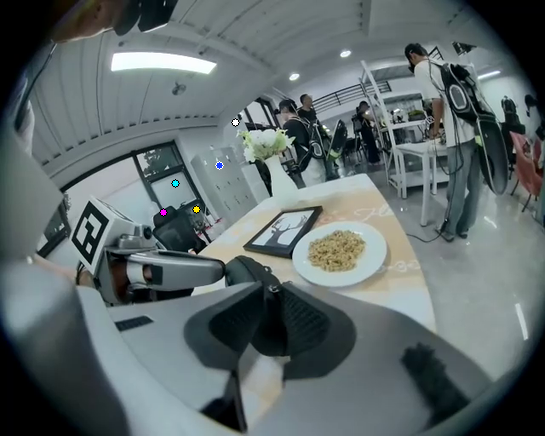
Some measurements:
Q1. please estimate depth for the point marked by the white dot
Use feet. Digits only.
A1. 11

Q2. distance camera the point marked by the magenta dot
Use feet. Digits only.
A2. 4

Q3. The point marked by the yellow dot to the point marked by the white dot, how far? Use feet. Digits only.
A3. 9

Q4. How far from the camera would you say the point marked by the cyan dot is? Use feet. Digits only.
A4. 7

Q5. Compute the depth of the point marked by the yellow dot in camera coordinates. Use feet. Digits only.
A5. 9

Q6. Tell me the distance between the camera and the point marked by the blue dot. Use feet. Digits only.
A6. 8

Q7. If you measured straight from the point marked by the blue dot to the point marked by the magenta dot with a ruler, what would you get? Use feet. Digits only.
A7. 5

